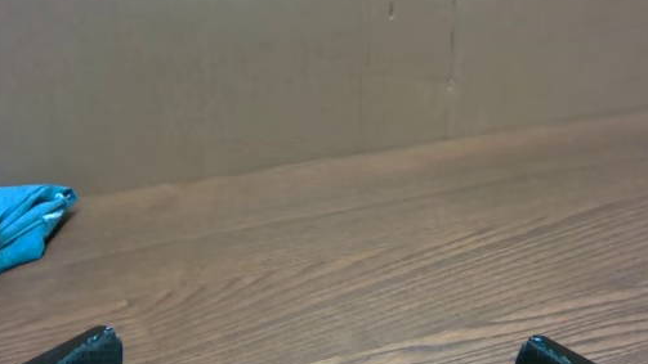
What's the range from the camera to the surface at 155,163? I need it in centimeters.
58.4 cm.
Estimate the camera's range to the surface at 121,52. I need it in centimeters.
52.3 cm.
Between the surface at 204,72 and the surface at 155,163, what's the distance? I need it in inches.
5.7 in.
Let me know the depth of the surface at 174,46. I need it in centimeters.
53.7 cm.
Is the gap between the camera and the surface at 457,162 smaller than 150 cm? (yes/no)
Yes.
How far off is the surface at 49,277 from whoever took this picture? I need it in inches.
16.4 in.
